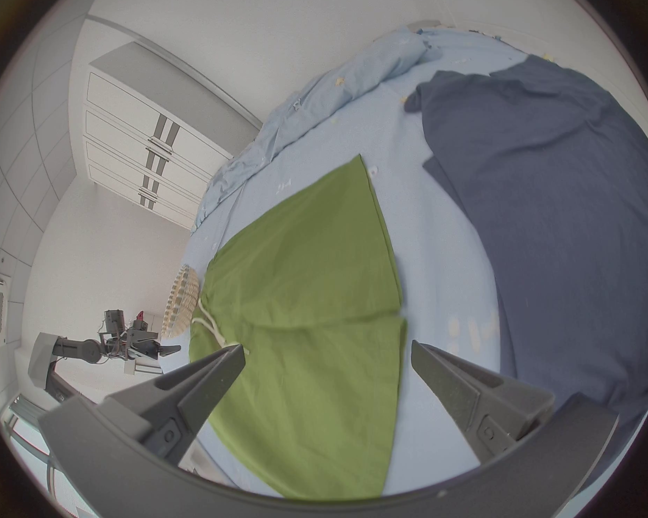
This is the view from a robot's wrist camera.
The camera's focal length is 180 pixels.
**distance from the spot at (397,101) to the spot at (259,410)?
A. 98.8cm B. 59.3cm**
B

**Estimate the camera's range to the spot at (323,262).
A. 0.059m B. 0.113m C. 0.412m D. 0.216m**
D

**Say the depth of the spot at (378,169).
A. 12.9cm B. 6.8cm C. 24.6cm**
C

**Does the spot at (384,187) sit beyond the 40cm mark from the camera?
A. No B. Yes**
A

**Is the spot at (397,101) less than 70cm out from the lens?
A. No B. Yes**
B

